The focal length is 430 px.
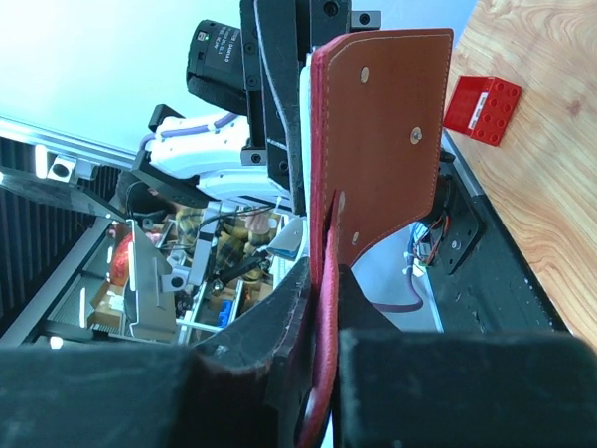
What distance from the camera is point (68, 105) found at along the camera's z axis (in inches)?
31.57

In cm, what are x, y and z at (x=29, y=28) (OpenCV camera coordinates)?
(-43.5, -31.9, 72.9)

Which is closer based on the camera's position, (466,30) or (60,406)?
(60,406)

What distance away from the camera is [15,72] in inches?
30.45

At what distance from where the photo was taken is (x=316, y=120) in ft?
0.39

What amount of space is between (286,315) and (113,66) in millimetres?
781

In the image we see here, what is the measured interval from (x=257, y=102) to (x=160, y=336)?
0.69 meters

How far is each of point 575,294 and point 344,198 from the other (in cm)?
23.3

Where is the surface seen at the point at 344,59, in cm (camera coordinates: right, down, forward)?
(1.3, -4.6, 11.8)

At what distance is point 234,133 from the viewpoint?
44.1 centimetres

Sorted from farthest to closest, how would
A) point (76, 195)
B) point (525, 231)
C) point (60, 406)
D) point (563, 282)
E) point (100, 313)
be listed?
point (100, 313) → point (76, 195) → point (525, 231) → point (563, 282) → point (60, 406)

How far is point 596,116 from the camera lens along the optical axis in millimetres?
298

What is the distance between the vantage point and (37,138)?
2.715 feet

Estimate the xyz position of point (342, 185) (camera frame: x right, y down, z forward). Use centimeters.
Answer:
(1.4, -1.2, 13.4)

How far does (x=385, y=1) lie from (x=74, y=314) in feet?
15.21

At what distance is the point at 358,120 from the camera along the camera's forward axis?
130 mm

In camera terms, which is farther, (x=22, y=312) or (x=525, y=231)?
(x=22, y=312)

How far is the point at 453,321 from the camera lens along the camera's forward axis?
0.42m

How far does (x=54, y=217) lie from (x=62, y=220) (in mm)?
146

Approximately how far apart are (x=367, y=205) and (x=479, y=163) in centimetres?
36.1

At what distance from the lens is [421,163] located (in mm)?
162

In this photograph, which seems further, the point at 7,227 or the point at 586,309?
the point at 7,227

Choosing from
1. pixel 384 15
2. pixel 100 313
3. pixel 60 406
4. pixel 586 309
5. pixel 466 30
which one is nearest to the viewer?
pixel 60 406
